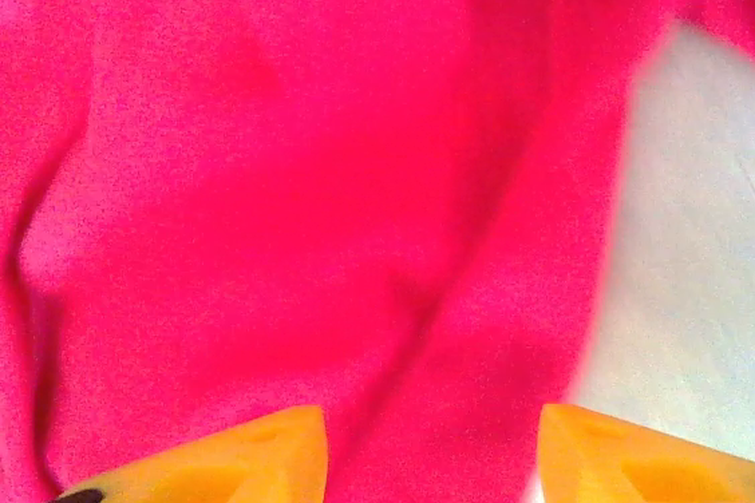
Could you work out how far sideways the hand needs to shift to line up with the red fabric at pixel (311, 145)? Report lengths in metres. Left by 0.029 m.
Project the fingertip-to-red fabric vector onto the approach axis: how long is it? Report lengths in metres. Around 0.057 m.
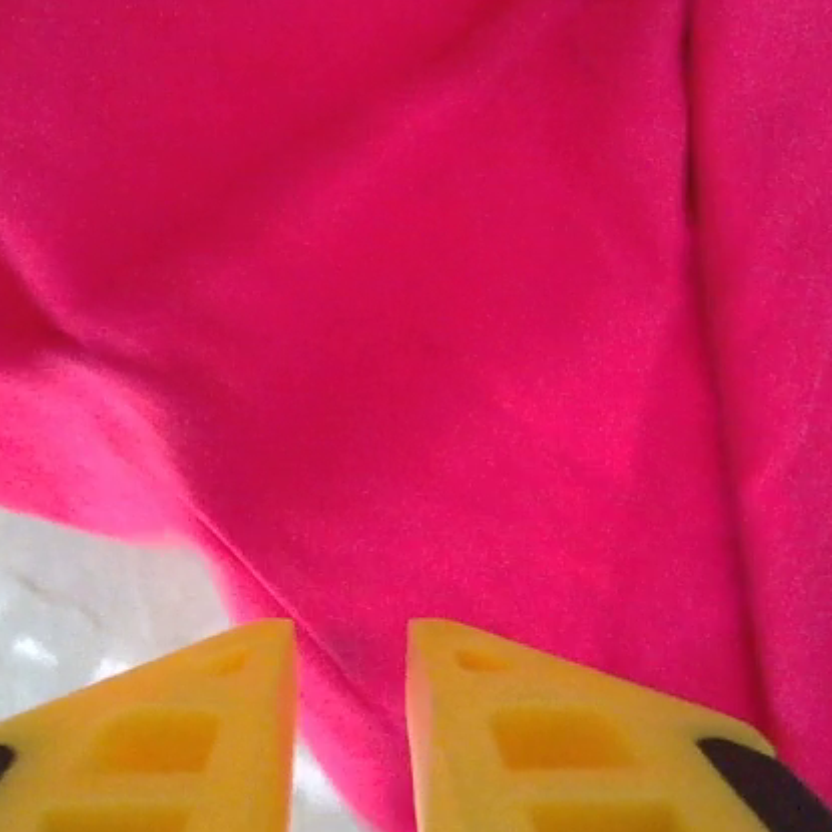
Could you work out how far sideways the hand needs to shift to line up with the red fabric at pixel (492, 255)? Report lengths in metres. Right by 0.036 m.
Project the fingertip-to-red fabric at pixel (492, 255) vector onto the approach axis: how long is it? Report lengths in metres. Around 0.122 m.
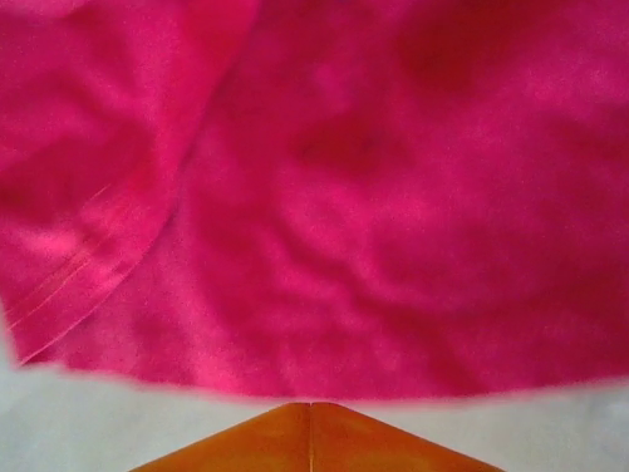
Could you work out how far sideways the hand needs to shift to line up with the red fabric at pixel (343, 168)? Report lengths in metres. Right by 0.008 m.
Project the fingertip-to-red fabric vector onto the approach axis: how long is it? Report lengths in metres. Around 0.053 m.
